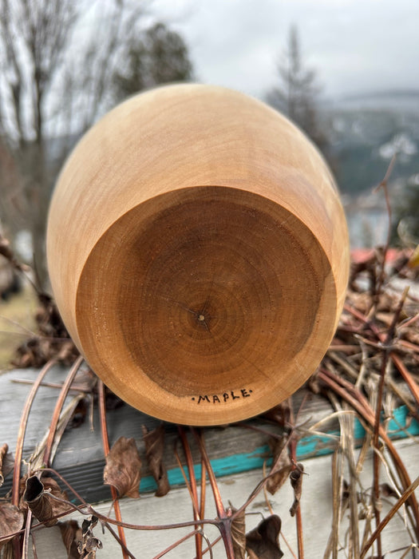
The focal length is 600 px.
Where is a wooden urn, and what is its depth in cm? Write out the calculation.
Location: (198, 255)
Edge pixels: (169, 87), (227, 420)
Size in pixels = √((227 - 169)² + (420 - 87)²) = 338 px
Actual size ≈ 16.4 cm
Depth = focal length · actual size / size in pixels = 600 · 16.4 / 338 = 29.1 cm
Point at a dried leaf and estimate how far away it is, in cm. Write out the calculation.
Location: (156, 457)
Edge pixels: (152, 430), (162, 496)
Size in pixels = √((162 - 152)² + (496 - 430)²) = 67 px
Actual size ≈ 3.7 cm
Depth = focal length · actual size / size in pixels = 600 · 3.7 / 67 = 33.1 cm
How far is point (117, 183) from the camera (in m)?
0.28
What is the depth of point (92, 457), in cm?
34.3
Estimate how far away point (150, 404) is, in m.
0.30
